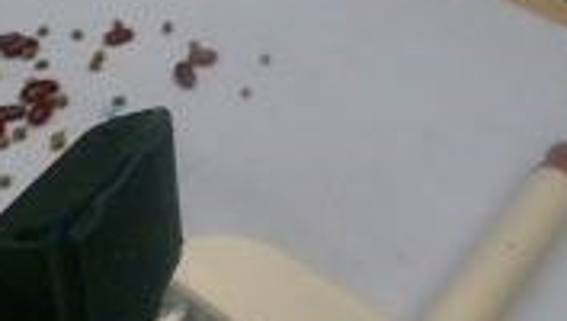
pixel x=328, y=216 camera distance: 26.4 cm
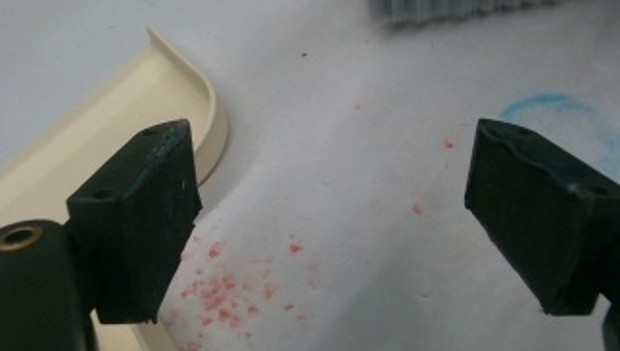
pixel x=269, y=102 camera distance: 19.2 cm
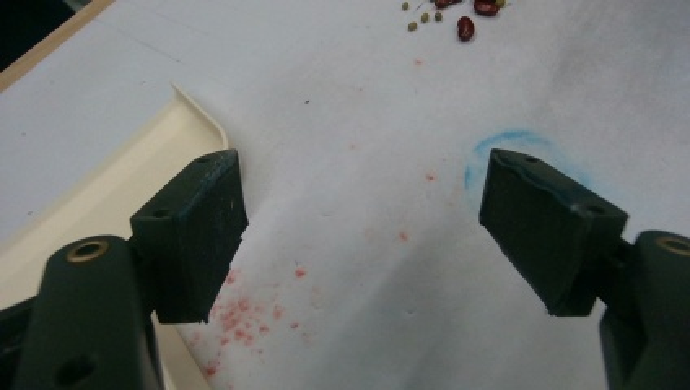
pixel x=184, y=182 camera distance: 8.9 cm
